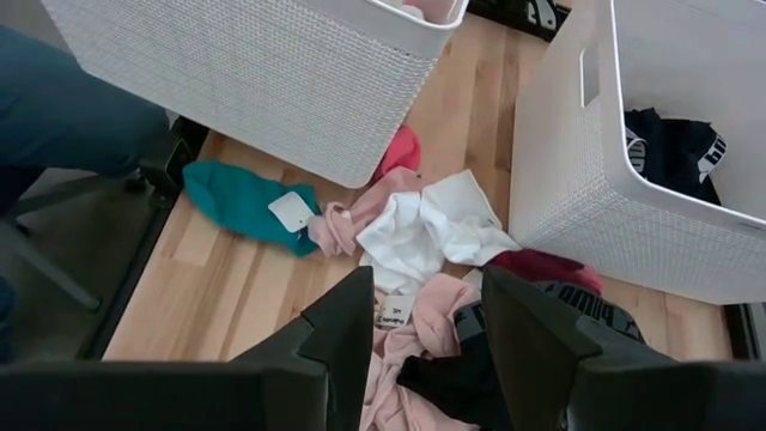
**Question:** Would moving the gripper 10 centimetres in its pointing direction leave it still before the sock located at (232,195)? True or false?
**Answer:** True.

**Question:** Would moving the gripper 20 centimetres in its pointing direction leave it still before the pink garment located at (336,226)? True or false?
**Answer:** True.

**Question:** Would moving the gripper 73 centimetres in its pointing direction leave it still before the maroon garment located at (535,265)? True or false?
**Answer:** False.

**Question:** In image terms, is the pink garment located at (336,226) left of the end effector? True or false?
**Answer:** True.

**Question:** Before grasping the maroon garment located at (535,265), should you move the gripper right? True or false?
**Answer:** True.

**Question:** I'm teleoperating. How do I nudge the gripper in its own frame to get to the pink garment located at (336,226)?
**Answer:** 6.4 centimetres left, then 9.4 centimetres down, then 27.5 centimetres forward.

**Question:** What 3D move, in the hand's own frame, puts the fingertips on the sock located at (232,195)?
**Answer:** 18.0 centimetres left, then 7.0 centimetres down, then 30.5 centimetres forward.

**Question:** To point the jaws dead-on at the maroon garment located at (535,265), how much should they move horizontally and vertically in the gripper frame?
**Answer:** 15.8 centimetres right, then 15.3 centimetres down.

